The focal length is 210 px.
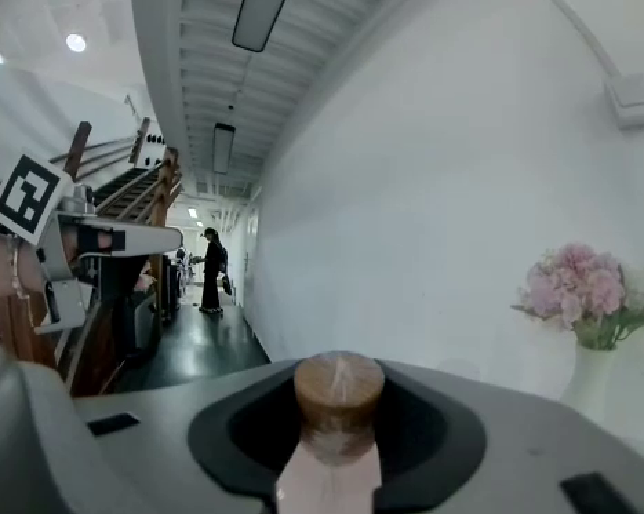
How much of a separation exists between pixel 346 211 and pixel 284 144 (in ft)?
5.19

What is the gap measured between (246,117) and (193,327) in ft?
9.89

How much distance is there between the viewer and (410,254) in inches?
22.71

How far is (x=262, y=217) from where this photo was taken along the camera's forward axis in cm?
267.0

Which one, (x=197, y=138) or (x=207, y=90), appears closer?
(x=207, y=90)

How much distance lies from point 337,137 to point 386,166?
1.609 ft

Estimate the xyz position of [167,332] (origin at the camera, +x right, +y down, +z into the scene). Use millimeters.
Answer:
(-2172, 1054, 2479)

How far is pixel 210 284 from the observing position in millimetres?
3846

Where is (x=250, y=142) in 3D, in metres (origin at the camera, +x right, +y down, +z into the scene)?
(-1.005, -1.573, 2.600)

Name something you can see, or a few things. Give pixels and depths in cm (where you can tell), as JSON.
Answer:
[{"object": "person", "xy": [217, 268], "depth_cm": 389.0}, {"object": "small bottle", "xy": [333, 499]}]

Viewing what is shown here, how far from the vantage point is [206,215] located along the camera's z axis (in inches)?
196.78

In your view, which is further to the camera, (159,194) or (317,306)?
(159,194)

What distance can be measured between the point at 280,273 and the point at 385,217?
1.24 metres

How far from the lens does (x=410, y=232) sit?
22.86 inches

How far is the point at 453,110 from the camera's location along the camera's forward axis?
43.8 centimetres

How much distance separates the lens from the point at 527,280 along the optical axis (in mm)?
228

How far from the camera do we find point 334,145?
1037mm

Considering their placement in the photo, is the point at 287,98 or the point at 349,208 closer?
the point at 349,208
